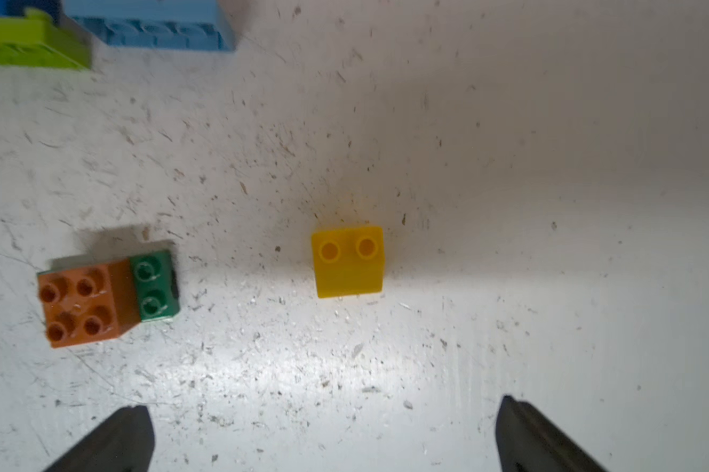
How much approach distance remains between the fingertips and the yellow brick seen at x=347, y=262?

0.071m

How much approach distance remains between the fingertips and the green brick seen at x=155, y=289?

0.081m

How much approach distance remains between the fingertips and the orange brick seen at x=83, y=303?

0.063m

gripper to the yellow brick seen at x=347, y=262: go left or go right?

right

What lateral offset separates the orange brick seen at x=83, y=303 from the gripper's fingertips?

0.104m left

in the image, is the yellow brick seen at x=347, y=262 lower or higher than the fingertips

higher

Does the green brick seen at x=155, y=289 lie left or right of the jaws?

left

